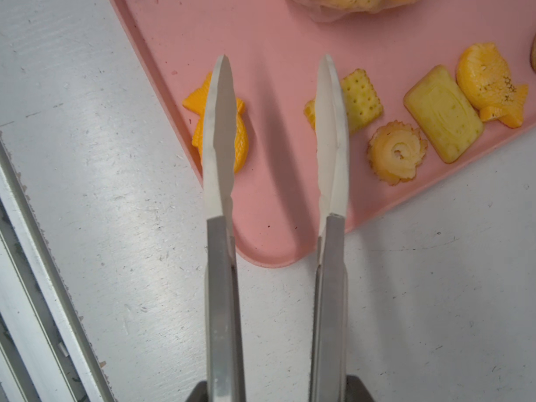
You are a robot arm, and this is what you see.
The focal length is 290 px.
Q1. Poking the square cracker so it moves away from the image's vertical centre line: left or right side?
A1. Left.

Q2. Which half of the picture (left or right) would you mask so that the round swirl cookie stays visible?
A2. Left.

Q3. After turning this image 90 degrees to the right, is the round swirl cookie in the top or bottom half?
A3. Bottom.

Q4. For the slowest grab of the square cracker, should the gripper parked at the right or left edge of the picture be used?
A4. Left.

